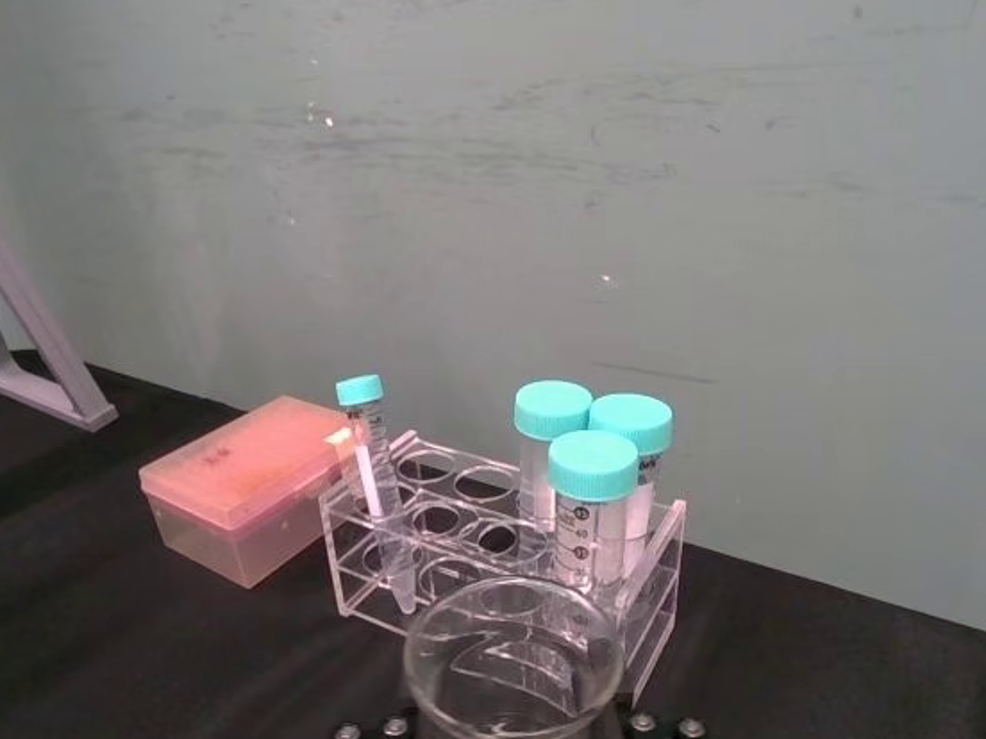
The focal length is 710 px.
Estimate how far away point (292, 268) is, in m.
0.902
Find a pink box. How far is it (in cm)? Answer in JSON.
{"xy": [234, 493], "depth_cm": 38.4}
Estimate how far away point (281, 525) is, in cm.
40.0
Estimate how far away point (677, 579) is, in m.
0.344
